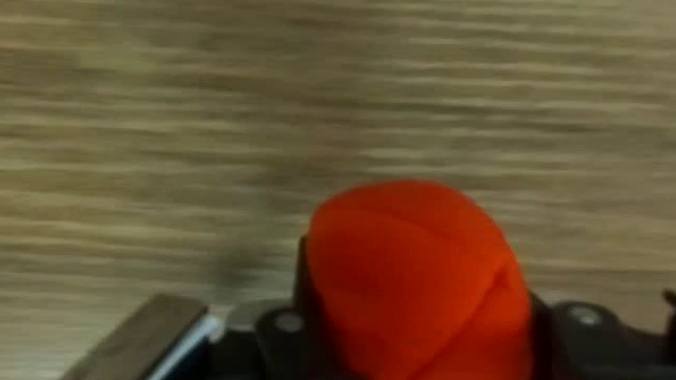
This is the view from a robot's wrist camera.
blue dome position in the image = not in frame
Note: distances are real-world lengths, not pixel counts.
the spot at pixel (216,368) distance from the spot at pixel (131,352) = 14 mm
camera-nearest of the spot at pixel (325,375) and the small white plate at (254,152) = no small white plate in view
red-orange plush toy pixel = (426,291)
